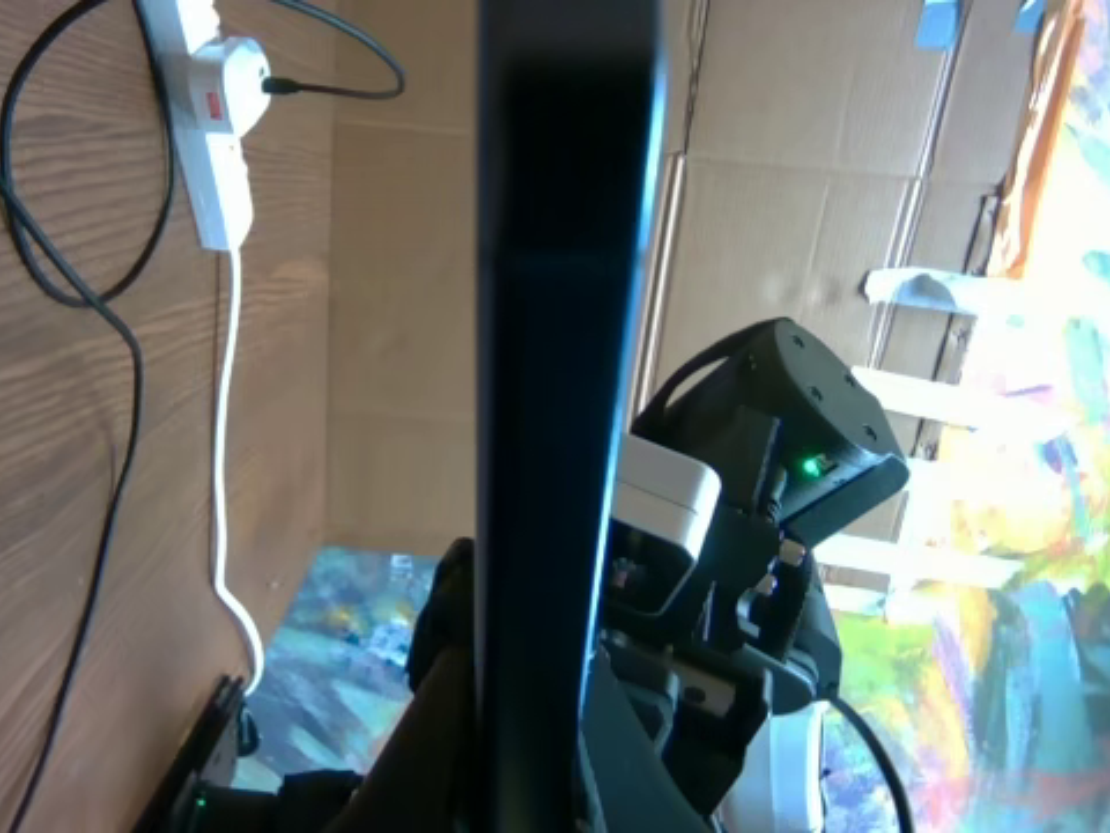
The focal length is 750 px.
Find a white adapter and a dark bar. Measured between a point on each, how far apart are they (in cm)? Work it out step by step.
White adapter: pixel (218, 68), depth ~ 46.7 cm
Dark bar: pixel (558, 505), depth ~ 6.0 cm
Gap across the image ~ 28.5 cm
Depth gap = 46.7 - 6.0 = 40.7 cm
Distance = sqrt(gap across the image**2 + depth gap**2) = sqrt(28.5**2 + 40.7**2) = 49.7 cm
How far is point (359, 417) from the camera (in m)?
1.051
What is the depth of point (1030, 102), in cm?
89.7
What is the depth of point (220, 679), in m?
0.708
